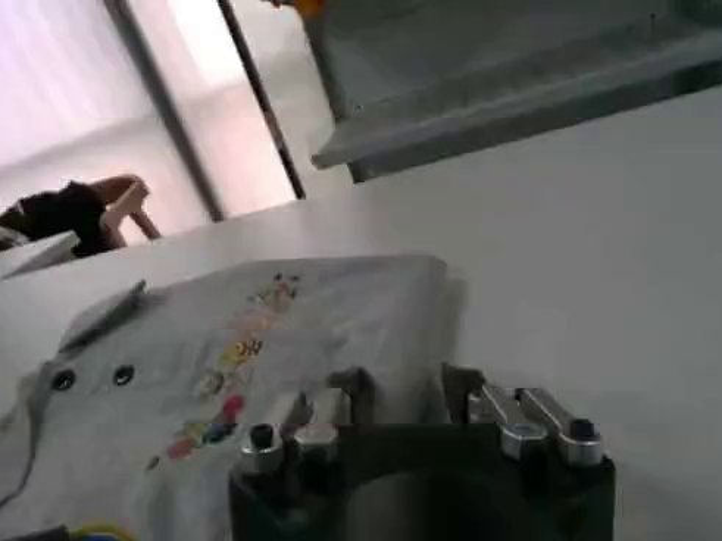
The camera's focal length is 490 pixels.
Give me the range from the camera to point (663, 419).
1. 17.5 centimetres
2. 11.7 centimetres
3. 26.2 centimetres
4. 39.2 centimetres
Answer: 1.
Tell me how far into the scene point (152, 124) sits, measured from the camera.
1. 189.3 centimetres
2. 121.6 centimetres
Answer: 1.
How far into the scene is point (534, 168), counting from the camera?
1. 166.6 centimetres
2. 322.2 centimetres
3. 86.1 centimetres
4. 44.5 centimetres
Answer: 4.
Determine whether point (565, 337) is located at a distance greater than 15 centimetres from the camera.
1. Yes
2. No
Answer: 1.
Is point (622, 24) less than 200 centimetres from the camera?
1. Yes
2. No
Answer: 1.
